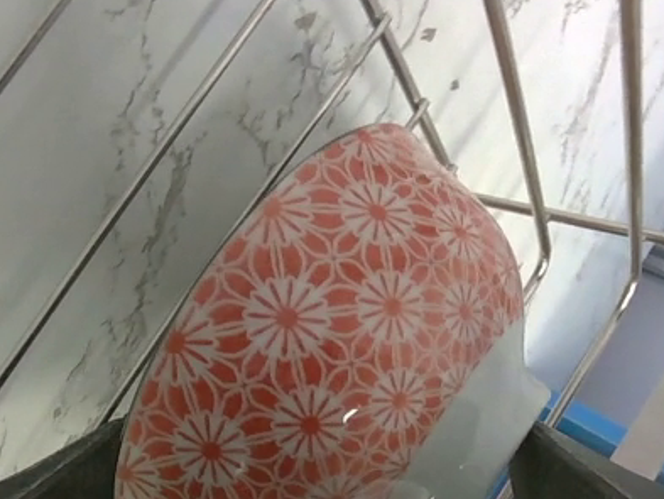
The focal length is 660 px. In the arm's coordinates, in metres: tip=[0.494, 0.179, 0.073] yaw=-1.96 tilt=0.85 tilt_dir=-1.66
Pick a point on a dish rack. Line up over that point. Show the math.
Dish rack: at (382, 36)
Where the gripper would land: (162, 331)
Offset right in the image ~ 0.085 m
Offset up in the image ~ 0.063 m
Image right, in the arm's axes = (cos(yaw), sin(yaw)) = (cos(-1.96), sin(-1.96)) = (-0.379, -0.925)
Image up, in the arm's axes = (-sin(yaw), cos(yaw)) = (0.925, -0.379)
Move = offset right * image right + offset up * image up = 0.085 * (-0.379, -0.925) + 0.063 * (0.925, -0.379) = (0.026, -0.103) m
Goal = tip + move = (0.494, 0.179) + (0.026, -0.103) = (0.520, 0.076) m
Length of the move = sqrt(0.026**2 + (-0.103)**2) = 0.106 m
Lined up before moving (within 0.02 m)? 0.106 >= 0.02, so no
